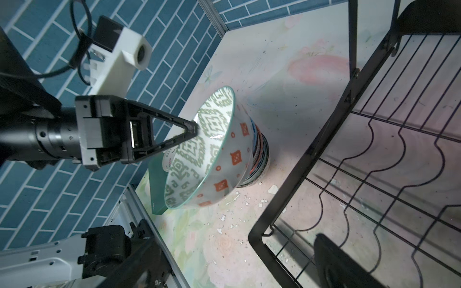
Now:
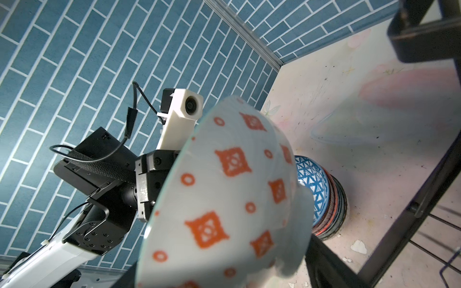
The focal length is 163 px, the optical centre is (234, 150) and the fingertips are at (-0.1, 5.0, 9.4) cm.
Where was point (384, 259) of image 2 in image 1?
[288, 192]
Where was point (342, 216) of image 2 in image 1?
[264, 163]
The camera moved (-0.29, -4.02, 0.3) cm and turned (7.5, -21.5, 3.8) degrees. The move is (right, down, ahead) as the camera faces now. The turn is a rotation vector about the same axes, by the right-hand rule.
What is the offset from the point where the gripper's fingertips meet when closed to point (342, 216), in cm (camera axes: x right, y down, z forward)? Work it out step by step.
In image 1: (264, 163)
Lens distortion: small, but non-square pixels can throw off triangulation
Depth ≈ 23.3 cm
Right of the camera ≈ 15.5 cm
Down from the camera ≈ 8.8 cm
Offset = (right, down, depth) - fingertips = (15.5, 8.8, 23.3) - (-0.1, 5.0, 9.4) = (15.6, 3.8, 13.9) cm
Between the fingers? no
